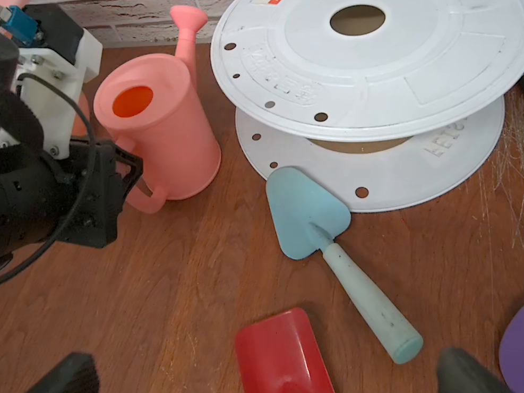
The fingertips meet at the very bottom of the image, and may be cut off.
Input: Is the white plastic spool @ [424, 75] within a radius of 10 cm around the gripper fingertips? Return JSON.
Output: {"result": false}
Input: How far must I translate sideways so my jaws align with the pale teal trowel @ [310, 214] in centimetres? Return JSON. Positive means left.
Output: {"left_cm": -3.8}
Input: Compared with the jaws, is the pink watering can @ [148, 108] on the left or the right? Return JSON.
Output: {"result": "left"}
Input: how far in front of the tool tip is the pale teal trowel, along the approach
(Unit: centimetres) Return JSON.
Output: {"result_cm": 23.1}
